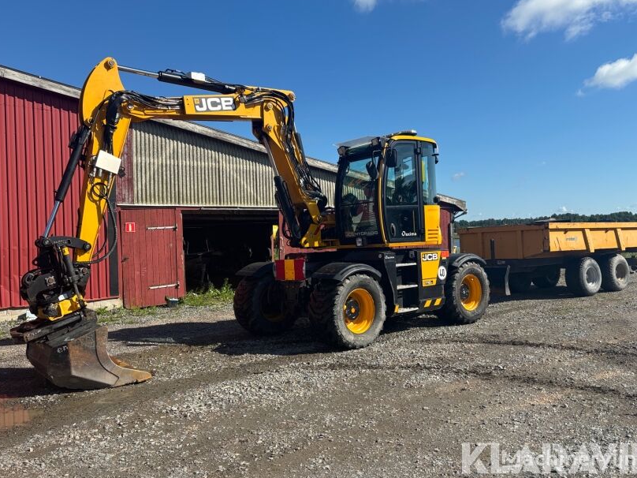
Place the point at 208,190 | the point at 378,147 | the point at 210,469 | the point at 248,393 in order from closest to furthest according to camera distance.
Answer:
1. the point at 210,469
2. the point at 248,393
3. the point at 378,147
4. the point at 208,190

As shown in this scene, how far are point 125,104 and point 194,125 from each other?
7166mm

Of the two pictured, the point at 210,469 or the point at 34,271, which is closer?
the point at 210,469

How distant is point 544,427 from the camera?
4561mm

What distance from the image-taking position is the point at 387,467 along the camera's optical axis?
3.89 metres

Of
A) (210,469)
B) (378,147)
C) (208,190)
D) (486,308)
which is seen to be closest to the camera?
(210,469)

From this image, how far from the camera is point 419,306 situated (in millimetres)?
8828

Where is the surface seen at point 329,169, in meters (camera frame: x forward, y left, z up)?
(17.13, -0.35, 2.25)

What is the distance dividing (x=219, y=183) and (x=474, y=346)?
29.8 feet

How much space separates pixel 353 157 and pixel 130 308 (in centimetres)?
708

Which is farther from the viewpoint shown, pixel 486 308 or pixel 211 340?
pixel 486 308

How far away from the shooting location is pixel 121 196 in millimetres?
12728

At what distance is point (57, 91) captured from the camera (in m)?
11.8

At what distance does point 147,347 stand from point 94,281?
4.84 meters

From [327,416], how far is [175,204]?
32.5 feet

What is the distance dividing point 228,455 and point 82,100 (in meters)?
4.79

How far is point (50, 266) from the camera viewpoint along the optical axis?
19.8ft

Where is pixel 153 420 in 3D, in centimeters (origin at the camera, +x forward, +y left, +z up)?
(493, 153, -168)

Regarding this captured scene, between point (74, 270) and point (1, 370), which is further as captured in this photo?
point (1, 370)

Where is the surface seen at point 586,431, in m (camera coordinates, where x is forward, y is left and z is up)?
(4.44, -2.25, -1.62)

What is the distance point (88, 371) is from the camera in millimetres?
5871

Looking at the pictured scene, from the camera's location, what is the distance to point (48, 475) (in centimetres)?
391

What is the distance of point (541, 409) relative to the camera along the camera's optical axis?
498 centimetres
